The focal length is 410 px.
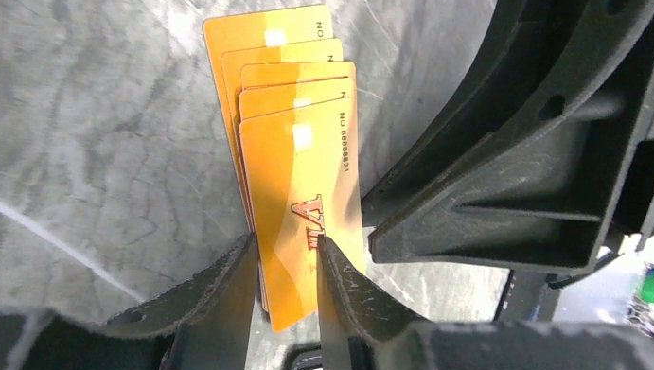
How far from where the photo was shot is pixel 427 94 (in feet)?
0.685

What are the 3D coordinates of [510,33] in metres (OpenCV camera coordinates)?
(0.071, -0.059, 0.163)

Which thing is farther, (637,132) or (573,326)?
(637,132)

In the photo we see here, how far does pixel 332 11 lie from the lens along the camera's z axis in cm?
15.9

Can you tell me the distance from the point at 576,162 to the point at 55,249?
0.171 meters

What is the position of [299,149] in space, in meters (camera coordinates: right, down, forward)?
(-0.010, -0.013, 0.152)

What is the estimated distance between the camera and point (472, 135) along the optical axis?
0.580 feet

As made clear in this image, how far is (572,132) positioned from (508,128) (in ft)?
0.071

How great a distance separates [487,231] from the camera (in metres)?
0.163

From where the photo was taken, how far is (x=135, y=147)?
0.386 feet

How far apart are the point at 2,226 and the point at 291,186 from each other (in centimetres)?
8.9

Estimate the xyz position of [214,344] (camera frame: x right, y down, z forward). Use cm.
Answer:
(-2.2, 3.2, 7.9)

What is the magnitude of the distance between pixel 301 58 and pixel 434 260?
0.094 meters

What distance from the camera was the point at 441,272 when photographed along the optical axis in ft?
0.823

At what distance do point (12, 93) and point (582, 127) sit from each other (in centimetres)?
17.1

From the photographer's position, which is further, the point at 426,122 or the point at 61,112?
the point at 426,122

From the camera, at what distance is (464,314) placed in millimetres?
283

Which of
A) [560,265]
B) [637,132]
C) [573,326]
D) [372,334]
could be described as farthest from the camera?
[560,265]

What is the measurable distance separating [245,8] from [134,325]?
0.350 ft

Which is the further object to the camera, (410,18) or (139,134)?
(410,18)

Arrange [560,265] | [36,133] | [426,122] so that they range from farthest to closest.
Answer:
[426,122] > [560,265] > [36,133]

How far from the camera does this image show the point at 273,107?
0.469ft

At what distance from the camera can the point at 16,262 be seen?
101mm
